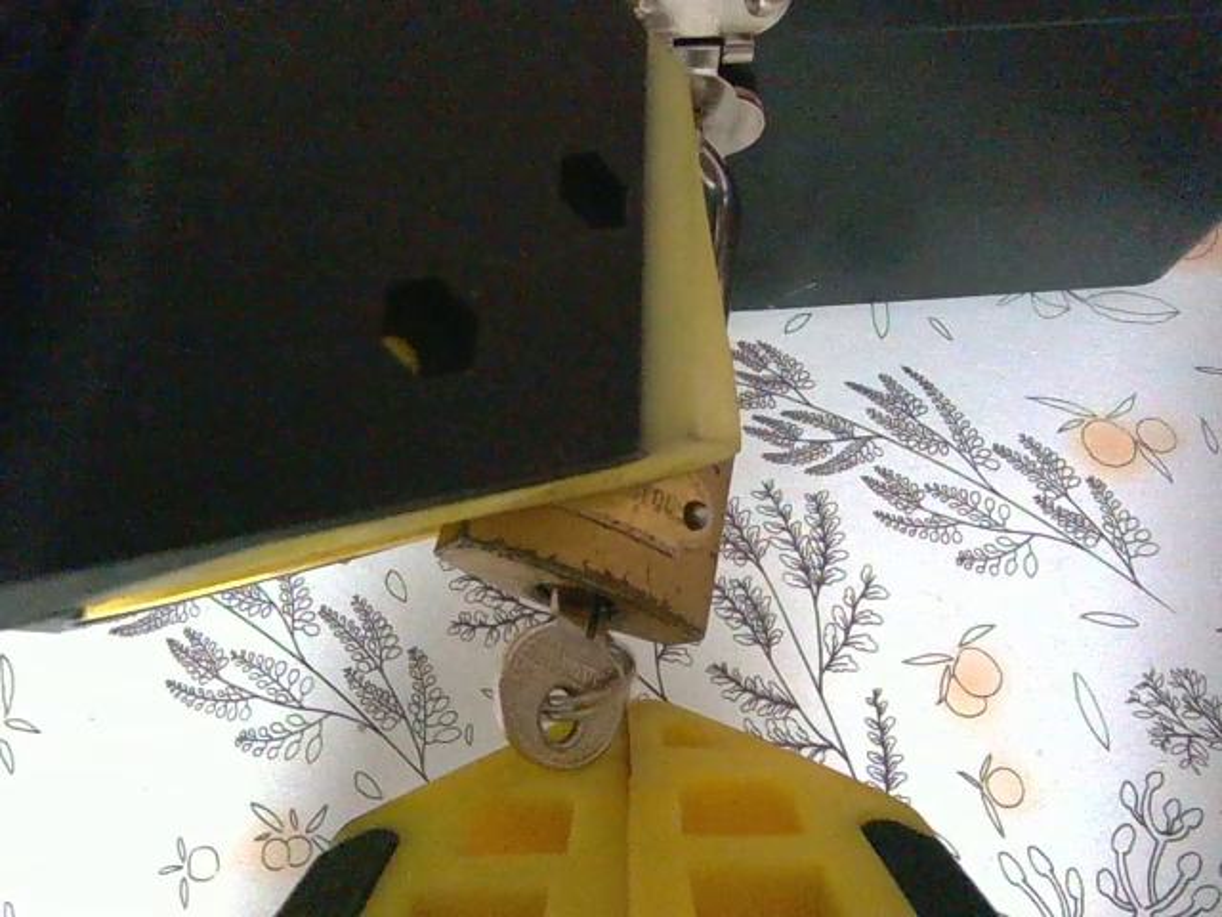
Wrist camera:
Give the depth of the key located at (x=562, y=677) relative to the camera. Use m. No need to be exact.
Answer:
0.08 metres
